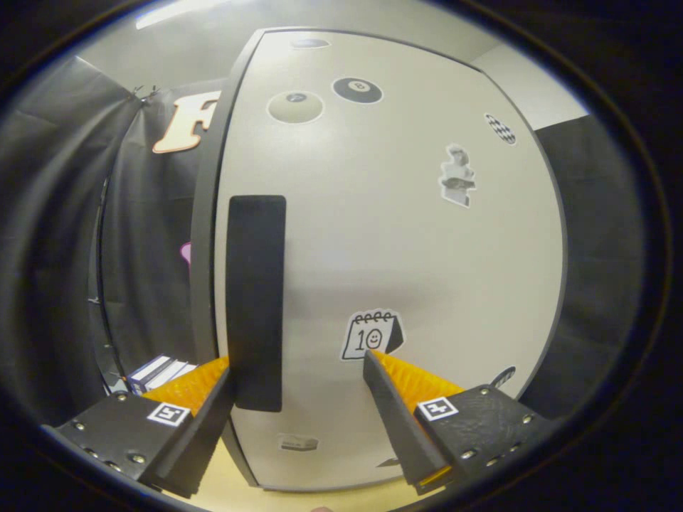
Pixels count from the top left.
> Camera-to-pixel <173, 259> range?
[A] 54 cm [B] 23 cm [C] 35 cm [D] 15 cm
A
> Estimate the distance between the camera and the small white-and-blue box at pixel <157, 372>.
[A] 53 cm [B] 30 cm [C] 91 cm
B
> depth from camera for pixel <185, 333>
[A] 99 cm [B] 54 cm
B
